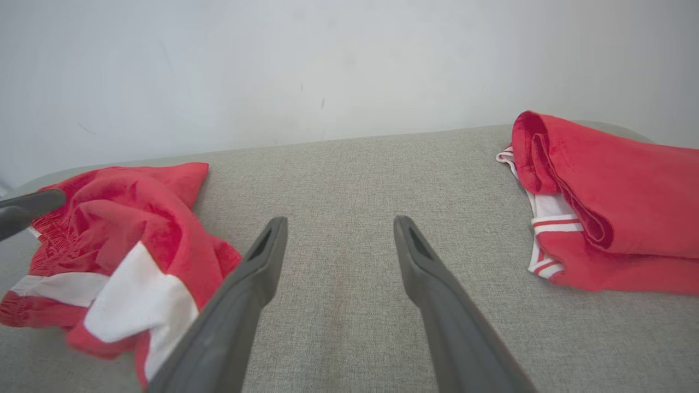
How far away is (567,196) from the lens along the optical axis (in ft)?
0.631

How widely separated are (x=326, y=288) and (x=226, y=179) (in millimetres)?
204

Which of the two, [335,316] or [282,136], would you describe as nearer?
[335,316]

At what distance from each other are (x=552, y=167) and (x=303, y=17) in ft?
1.268

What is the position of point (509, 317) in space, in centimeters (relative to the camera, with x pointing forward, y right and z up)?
(15.7, 9.7, -6.1)

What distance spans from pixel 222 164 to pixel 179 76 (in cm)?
25.0

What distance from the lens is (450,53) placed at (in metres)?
0.395

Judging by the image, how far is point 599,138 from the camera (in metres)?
0.208

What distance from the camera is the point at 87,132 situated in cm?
57.1

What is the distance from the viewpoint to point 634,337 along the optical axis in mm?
140

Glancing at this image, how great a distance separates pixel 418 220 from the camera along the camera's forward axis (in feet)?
0.720

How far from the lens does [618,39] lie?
35.0 centimetres

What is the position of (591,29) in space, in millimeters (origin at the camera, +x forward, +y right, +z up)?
(350, 338, 257)

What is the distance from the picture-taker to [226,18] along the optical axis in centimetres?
40.2

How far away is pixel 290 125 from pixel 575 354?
0.498 meters

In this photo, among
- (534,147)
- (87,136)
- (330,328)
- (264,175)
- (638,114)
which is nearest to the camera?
(330,328)

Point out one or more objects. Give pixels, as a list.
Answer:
- shorts (119,229)
